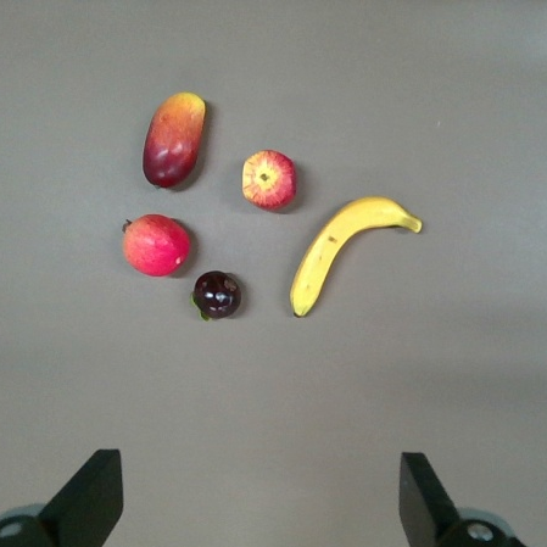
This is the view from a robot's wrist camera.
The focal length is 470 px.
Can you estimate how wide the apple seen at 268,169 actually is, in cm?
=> Approximately 6.1 cm.
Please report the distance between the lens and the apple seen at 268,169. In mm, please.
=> Roughly 550 mm.
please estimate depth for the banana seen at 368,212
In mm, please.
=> Depth: 570 mm.
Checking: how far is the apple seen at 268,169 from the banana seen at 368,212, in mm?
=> Somewhere around 130 mm.
